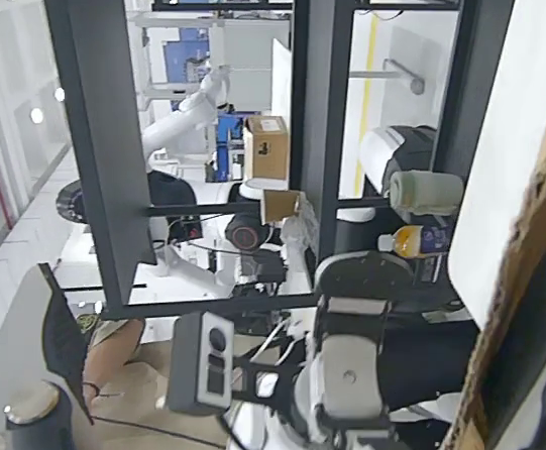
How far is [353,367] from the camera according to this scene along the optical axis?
319 millimetres

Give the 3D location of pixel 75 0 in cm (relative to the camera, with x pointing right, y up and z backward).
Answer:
(-24.8, 27.3, -61.5)

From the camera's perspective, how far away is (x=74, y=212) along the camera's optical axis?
67.07 inches

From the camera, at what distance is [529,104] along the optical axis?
17.51 inches

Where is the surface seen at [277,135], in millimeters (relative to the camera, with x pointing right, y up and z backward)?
(2, 311, -1847)

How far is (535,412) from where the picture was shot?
71 millimetres

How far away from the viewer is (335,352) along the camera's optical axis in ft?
1.069

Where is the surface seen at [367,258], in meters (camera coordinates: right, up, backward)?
(0.057, -0.025, -0.304)

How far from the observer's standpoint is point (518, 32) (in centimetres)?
45.5

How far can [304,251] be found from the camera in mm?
850

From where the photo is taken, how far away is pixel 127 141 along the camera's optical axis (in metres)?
0.856

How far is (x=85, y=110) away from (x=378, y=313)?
0.493 m

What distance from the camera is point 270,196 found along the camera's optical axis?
90.5cm
